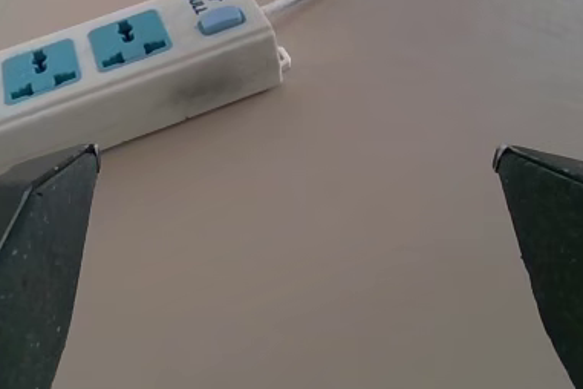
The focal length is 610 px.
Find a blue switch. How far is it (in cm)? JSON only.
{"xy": [227, 17], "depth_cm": 27.8}
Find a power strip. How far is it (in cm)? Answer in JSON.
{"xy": [107, 80], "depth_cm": 26.9}
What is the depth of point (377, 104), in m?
0.278
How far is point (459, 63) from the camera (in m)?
0.288
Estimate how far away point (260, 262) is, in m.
0.230
